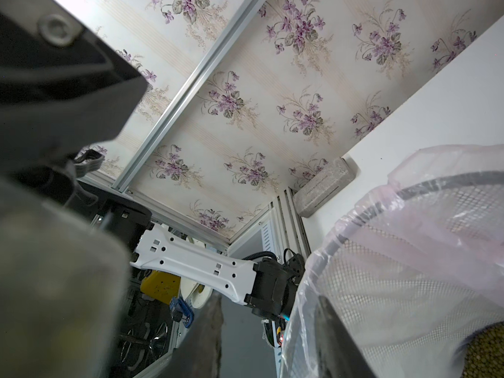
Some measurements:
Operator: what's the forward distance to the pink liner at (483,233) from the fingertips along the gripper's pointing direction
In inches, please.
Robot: 2.8 inches.
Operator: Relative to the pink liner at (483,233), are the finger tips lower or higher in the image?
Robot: Lower.
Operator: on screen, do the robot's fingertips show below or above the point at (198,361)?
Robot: Above.
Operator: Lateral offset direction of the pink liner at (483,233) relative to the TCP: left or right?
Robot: Right.
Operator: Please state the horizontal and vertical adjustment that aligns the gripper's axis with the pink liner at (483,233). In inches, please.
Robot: Right 5.9 inches and down 1.1 inches.
